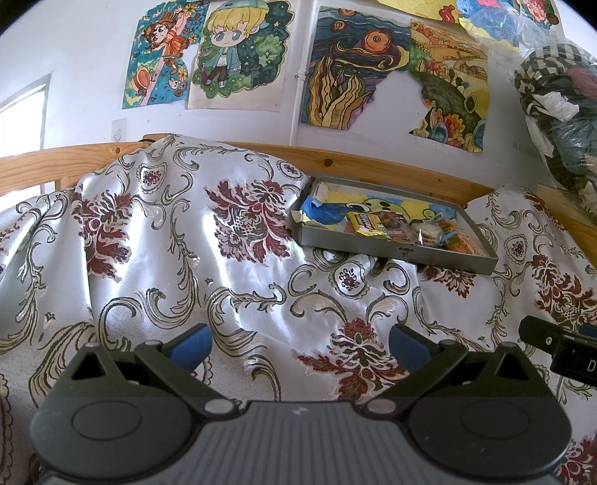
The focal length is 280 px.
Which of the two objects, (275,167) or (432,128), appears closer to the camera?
(275,167)

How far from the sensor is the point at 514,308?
35.4 centimetres

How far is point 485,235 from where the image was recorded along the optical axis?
1.599 ft

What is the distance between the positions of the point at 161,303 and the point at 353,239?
0.287m

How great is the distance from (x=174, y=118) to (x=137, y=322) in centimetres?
65.0

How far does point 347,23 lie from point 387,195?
19.47 inches

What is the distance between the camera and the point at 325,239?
43.2 cm

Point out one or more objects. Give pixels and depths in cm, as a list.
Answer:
- yellow packet (368,224): 42.3 cm
- shallow grey tray (396,253): 41.8 cm
- orange packet (465,243): 43.5 cm

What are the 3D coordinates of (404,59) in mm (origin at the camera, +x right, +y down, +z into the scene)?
(277, -534, 561)

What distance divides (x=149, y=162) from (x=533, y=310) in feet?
2.209

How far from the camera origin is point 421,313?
361 millimetres

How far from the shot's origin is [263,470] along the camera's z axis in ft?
0.127

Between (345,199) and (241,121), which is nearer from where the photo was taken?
(345,199)

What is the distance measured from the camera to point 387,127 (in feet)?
2.101

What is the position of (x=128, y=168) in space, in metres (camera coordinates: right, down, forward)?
(-0.287, -0.150, 0.377)

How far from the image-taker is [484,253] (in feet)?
1.367

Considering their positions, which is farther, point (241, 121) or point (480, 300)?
point (241, 121)

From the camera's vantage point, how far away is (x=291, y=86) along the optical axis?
611 mm
